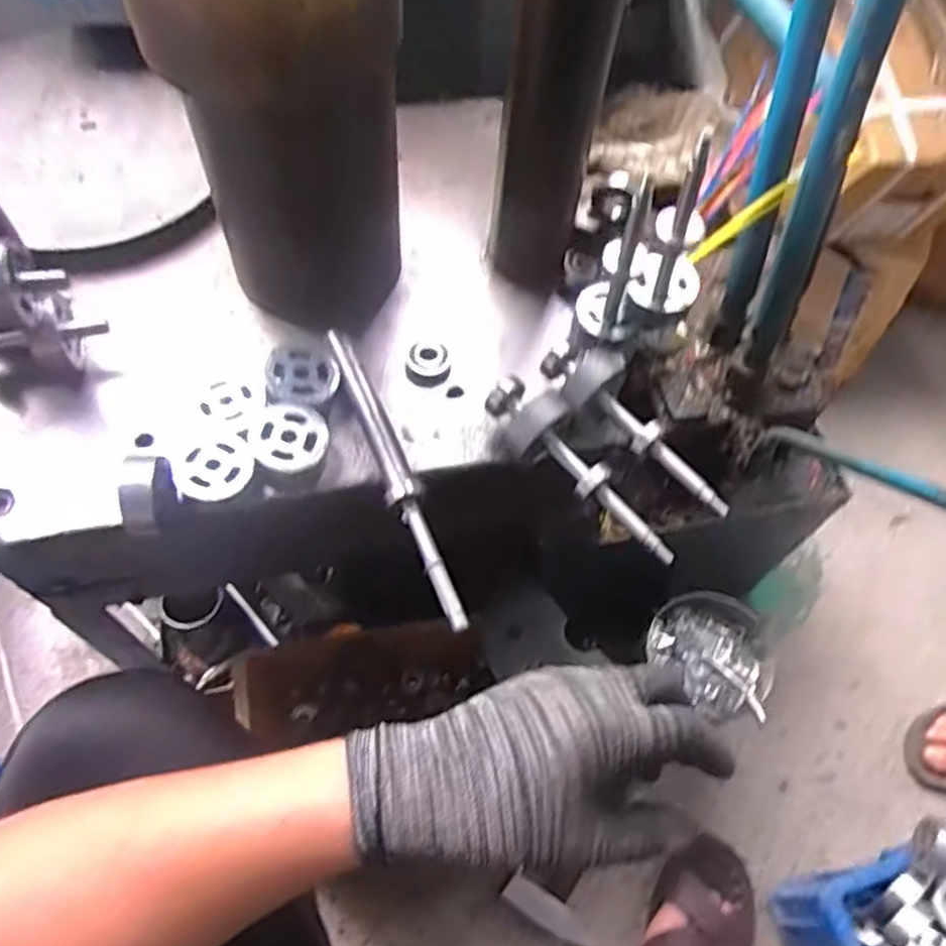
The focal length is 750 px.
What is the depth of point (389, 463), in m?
0.50
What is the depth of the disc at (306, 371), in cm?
52.7
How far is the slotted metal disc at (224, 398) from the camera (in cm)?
52.0
